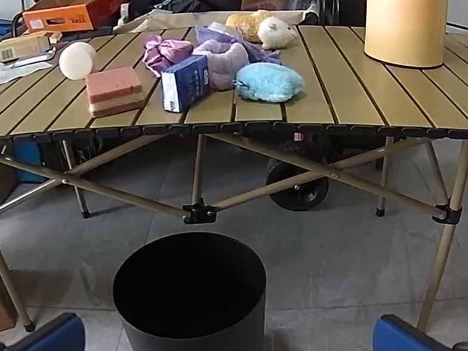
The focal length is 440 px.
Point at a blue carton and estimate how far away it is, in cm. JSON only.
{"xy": [184, 83], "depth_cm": 52.8}
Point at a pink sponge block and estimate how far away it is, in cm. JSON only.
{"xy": [115, 91], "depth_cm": 53.9}
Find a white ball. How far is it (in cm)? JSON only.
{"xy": [75, 62], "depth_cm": 67.7}
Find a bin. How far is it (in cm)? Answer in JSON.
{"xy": [191, 292], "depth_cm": 76.3}
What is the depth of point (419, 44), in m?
0.641
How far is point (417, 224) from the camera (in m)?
1.125
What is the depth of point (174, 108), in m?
0.535
